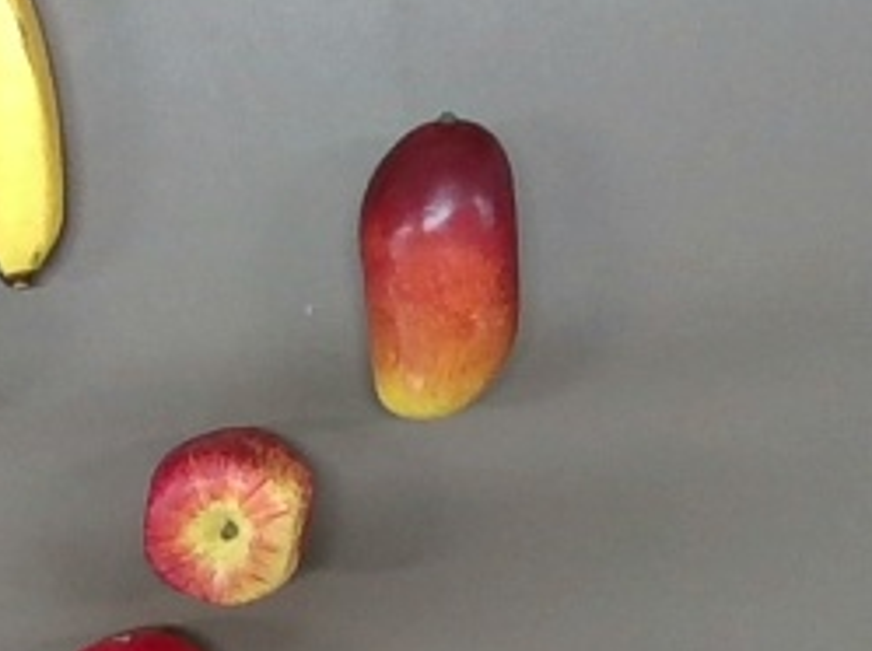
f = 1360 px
Across, is the apple located at [229, 491] bigger than 10 cm?
Answer:
nope
Estimate the camera's range to the elongated red-yellow fruit located at [439, 253]. Use cm.
Answer:
51.6 cm
Would the elongated red-yellow fruit located at [439, 253] go between two walls 10 cm apart?
Answer:
yep
